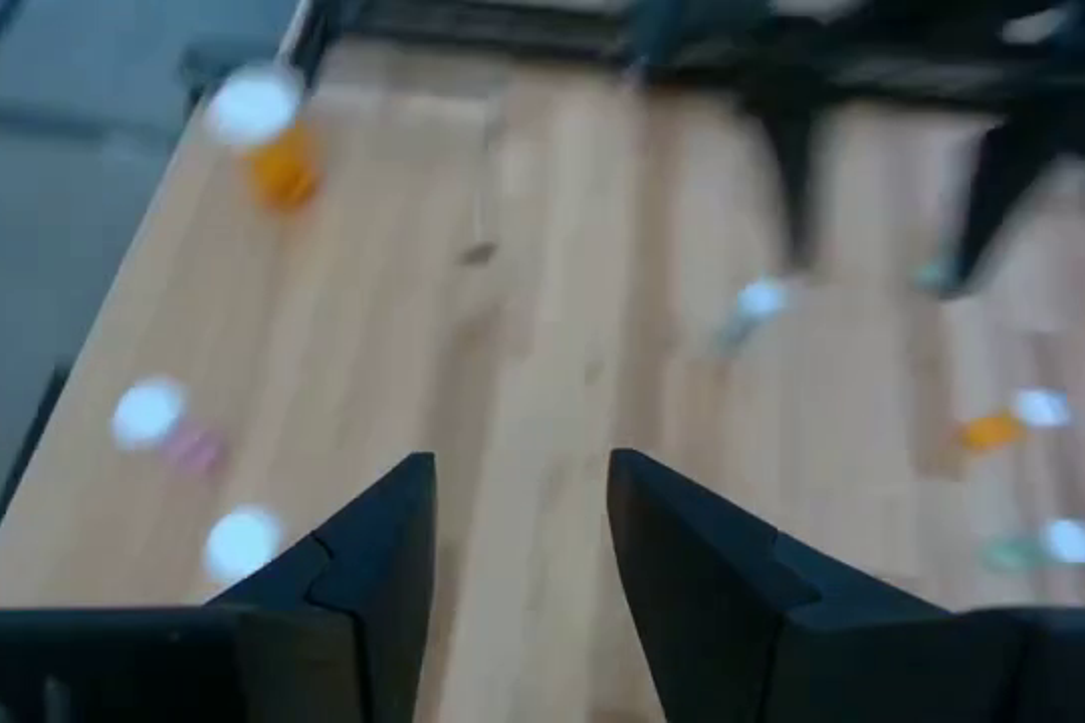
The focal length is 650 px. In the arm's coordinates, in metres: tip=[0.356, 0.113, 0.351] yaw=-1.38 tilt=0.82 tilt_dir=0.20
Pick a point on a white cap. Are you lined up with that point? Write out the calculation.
White cap: pixel (252, 109)
Going straight down, the gripper lands at: (488, 645)
Gap right in the image ~ -0.124 m
Gap up in the image ~ 0.245 m
Image right, in the arm's axes = (cos(yaw), sin(yaw)) = (cos(-1.38), sin(-1.38)) = (0.190, -0.982)
Image up, in the arm's axes = (-sin(yaw), cos(yaw)) = (0.982, 0.190)
Move = gap right * image right + gap up * image up = -0.124 * (0.190, -0.982) + 0.245 * (0.982, 0.190) = (0.217, 0.168) m
New position = tip + move = (0.356, 0.113) + (0.217, 0.168) = (0.573, 0.281) m
Distance to move = sqrt(0.217**2 + 0.168**2) = 0.274 m
Lined up (within 0.02 m)? 0.274 >= 0.02, so no
